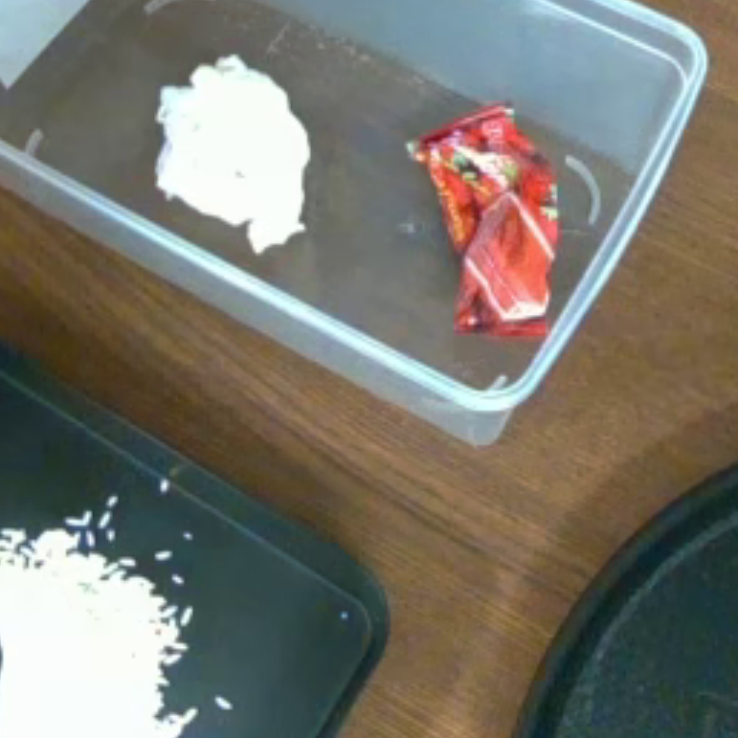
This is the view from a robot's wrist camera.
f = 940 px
1. If this image were a map with north pointing down, which of the red wrapper or the rice would lie further north?
the rice
2. Suppose the frame were flipped horizontally; would the rice then be rightward of the red wrapper?
yes
3. From the camera's view, which of the two is not the leftmost: the red wrapper or the rice?
the red wrapper
